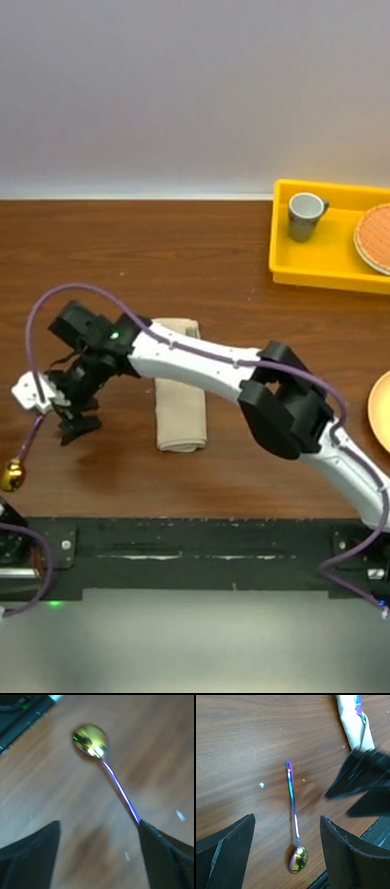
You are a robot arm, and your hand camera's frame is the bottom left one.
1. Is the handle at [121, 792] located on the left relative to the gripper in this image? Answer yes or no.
No.
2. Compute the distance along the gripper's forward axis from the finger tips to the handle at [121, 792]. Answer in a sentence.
The forward offset of the handle at [121, 792] from the gripper's fingertips along the tool axis is 6.7 cm.
